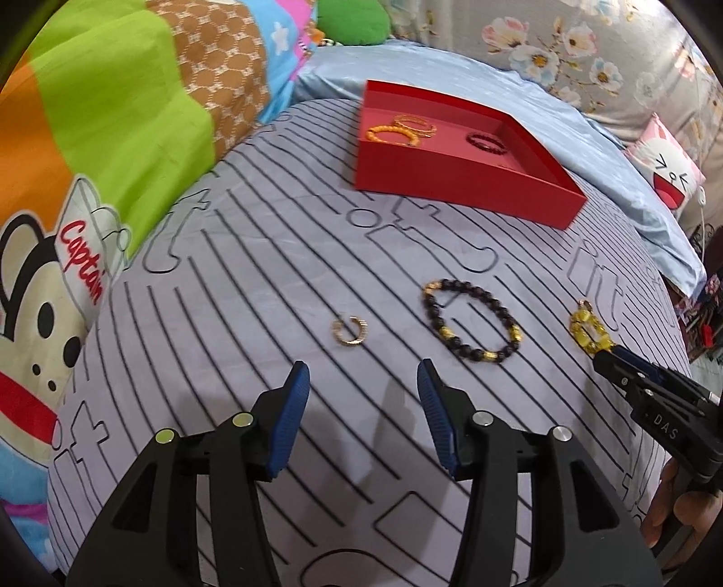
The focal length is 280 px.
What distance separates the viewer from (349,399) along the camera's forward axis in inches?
5.35

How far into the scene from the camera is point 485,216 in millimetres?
231

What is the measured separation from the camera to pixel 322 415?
0.130 metres

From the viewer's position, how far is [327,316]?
0.160 m

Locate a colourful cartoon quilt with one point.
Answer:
(91, 158)

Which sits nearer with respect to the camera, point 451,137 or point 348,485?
point 348,485

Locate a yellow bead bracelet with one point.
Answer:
[587, 332]

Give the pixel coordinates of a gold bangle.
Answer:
(416,123)

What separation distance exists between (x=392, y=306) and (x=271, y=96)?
357mm

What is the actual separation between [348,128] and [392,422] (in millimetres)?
325

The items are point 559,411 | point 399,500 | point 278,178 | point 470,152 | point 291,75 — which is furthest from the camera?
point 291,75

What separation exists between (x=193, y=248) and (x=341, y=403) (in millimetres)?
148

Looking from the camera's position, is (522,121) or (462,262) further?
(522,121)

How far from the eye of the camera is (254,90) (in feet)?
0.858

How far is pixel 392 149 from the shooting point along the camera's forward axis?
19.2 centimetres

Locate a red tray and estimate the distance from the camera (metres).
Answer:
(457, 180), 0.211 metres

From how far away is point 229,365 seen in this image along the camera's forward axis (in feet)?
0.448

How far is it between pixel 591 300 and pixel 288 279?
0.262 m

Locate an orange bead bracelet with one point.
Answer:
(392, 135)

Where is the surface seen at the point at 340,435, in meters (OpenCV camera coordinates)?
(-0.010, 0.070, 0.125)

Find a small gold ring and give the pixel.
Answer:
(349, 330)

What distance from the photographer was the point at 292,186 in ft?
0.729

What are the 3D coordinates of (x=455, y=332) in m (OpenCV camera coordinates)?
(0.058, 0.024, 0.164)
